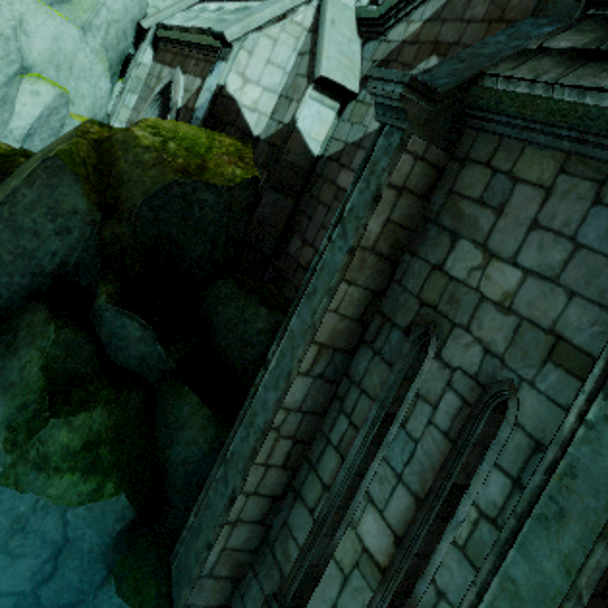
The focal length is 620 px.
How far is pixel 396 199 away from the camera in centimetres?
568

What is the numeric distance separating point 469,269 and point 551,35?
2.35 metres

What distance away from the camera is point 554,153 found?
4.80 meters

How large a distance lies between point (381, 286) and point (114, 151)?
3955 mm

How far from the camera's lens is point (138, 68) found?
49.6 ft

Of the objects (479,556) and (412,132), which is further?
(412,132)

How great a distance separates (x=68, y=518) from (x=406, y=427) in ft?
11.3

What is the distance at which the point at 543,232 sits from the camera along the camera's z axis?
473 centimetres

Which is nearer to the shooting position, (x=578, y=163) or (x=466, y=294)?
(x=578, y=163)

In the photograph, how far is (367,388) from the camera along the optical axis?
19.6 ft

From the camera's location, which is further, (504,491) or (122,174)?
(122,174)

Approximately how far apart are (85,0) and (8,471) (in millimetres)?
12236

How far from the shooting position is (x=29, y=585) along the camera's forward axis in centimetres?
654

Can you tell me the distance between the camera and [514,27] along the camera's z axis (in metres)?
6.00

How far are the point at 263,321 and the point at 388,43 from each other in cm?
469

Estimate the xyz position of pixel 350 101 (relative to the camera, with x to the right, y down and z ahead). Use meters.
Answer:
(0.74, -3.24, 9.45)

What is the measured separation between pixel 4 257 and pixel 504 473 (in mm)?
5632

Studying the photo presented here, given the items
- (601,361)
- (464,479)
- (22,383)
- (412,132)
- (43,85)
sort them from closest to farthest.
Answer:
(601,361) < (464,479) < (412,132) < (22,383) < (43,85)

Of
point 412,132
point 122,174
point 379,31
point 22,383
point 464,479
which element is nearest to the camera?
point 464,479

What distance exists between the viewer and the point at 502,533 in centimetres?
381

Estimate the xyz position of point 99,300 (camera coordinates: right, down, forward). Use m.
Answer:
(-2.31, -0.08, 7.00)

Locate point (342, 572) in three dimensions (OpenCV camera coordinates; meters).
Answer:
(0.33, 2.26, 5.67)

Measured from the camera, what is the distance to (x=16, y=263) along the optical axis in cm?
699
